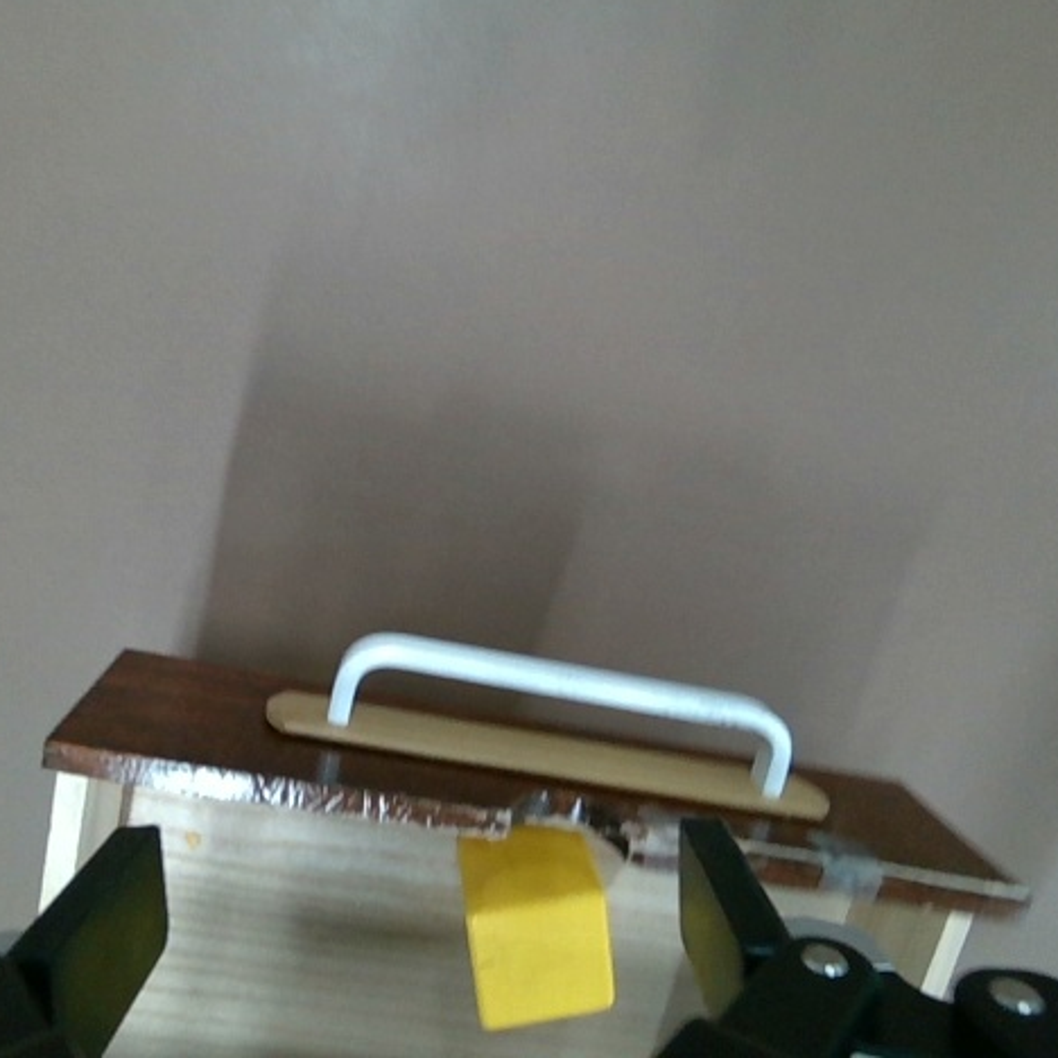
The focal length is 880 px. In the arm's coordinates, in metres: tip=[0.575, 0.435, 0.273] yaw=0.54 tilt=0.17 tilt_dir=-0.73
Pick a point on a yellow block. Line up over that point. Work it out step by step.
Yellow block: pixel (539, 943)
Going straight down, the gripper lands at: (425, 486)
Gap right in the image ≈ 0.035 m
Gap up in the image ≈ -0.121 m
Image right, in the arm's axes = (cos(yaw), sin(yaw)) = (cos(0.54), sin(0.54)) = (0.858, 0.514)
Image up, in the arm's axes = (-sin(yaw), cos(yaw)) = (-0.514, 0.858)
Move = gap right × image right + gap up × image up = 0.035 × (0.858, 0.514) + (-0.121) × (-0.514, 0.858) = (0.092, -0.086) m
New position = tip + move = (0.575, 0.435) + (0.092, -0.086) = (0.667, 0.349) m
Length of the move = √(0.092² + (-0.086)²) = 0.126 m
Lined up before the move (within 0.02 m)? 0.126 ≥ 0.02, so no
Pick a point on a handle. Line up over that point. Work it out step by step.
Handle: pixel (595, 686)
Going straight down, the gripper lands at: (425, 486)
Gap right in the image ≈ 0.056 m
Gap up in the image ≈ -0.036 m
Image right, in the arm's axes = (cos(yaw), sin(yaw)) = (cos(0.54), sin(0.54)) = (0.858, 0.514)
Image up, in the arm's axes = (-sin(yaw), cos(yaw)) = (-0.514, 0.858)
Move = gap right × image right + gap up × image up = 0.056 × (0.858, 0.514) + (-0.036) × (-0.514, 0.858) = (0.067, -0.002) m
New position = tip + move = (0.575, 0.435) + (0.067, -0.002) = (0.642, 0.433) m
Length of the move = √(0.067² + (-0.002)²) = 0.067 m
Lined up before the move (within 0.02 m)? 0.067 ≥ 0.02, so no
